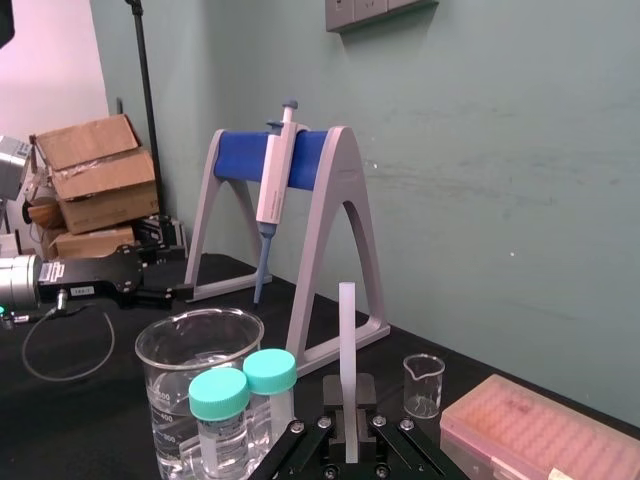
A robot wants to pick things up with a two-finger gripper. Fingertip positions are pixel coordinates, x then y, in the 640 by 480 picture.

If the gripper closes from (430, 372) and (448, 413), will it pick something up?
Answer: Yes

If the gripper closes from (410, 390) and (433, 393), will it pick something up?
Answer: No

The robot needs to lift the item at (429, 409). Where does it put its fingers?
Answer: [[391, 387], [453, 396]]

